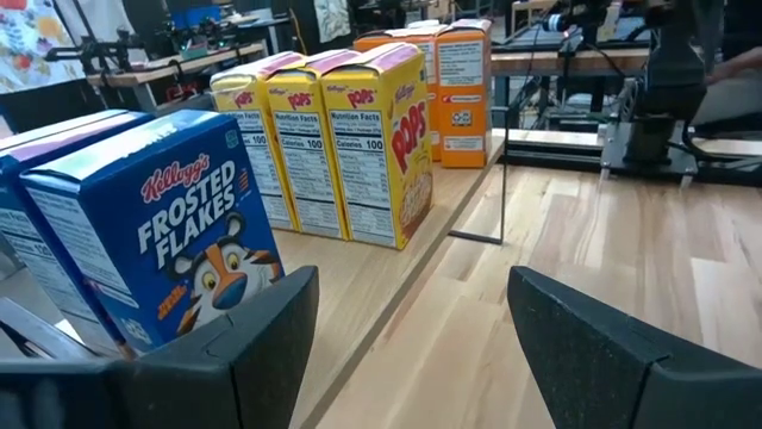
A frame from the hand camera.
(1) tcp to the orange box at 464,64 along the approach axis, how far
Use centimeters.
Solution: roughly 25.4 centimeters
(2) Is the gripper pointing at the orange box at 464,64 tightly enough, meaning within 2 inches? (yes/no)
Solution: no
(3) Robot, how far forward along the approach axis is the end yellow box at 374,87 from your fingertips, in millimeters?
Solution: roughly 135 millimeters
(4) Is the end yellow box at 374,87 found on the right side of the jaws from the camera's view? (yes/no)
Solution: no
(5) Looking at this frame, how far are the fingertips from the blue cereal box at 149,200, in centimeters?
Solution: roughly 10.6 centimeters
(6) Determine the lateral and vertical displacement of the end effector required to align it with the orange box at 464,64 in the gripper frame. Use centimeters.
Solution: right 5.8 centimeters, up 6.6 centimeters
